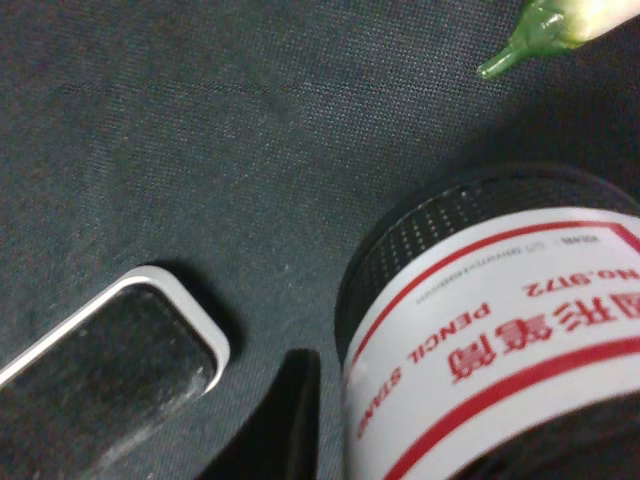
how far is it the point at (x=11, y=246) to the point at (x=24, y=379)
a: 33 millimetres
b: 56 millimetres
b
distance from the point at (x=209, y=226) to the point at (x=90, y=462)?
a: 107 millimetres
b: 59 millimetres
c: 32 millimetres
a
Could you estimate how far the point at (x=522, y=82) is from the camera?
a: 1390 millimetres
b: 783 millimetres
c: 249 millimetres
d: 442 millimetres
c
